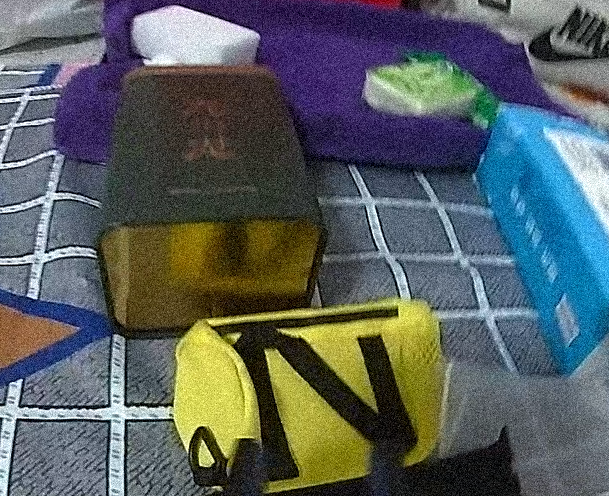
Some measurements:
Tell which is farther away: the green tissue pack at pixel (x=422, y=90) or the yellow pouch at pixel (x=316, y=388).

green tissue pack

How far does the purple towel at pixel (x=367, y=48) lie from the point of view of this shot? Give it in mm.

435

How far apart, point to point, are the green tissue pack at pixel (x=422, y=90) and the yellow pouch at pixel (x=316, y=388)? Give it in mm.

237

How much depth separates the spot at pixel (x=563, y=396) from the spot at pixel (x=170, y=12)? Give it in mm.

141

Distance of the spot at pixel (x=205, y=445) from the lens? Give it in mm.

156

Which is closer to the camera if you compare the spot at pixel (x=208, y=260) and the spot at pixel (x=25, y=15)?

spot at pixel (x=208, y=260)

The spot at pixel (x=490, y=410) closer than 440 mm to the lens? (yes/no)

Yes.

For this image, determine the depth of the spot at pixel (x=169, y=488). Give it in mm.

159

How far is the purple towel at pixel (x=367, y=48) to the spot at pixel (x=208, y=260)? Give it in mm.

323

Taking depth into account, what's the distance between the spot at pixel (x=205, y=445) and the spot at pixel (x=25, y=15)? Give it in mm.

359

